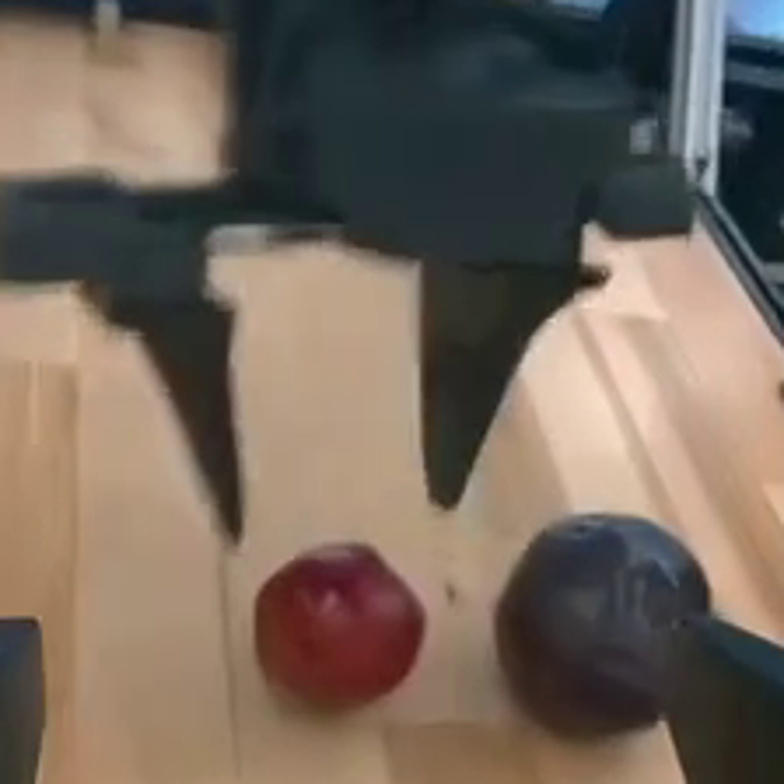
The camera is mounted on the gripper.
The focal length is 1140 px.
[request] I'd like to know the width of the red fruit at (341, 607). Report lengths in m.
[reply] roughly 0.046 metres
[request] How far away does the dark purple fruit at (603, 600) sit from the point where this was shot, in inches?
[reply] Its depth is about 12.2 inches.
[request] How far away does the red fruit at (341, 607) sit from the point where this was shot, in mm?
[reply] 307 millimetres, roughly.
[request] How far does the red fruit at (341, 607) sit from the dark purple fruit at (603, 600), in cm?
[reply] 7.2 centimetres
